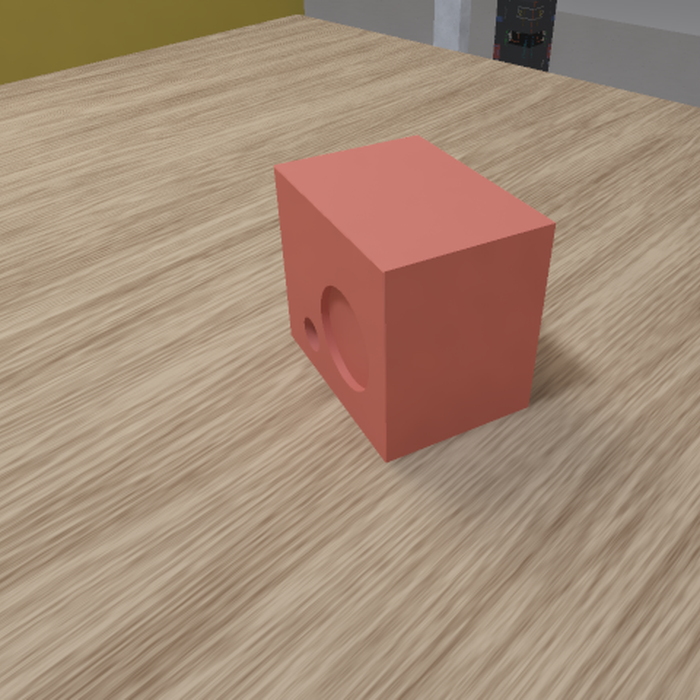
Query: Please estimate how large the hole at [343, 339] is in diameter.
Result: 5 cm
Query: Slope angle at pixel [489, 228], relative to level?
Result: 0 degrees
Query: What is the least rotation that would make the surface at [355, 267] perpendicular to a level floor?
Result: 0 degrees
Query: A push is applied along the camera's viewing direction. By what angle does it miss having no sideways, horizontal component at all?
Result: 53 degrees
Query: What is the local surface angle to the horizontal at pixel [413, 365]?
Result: 90 degrees
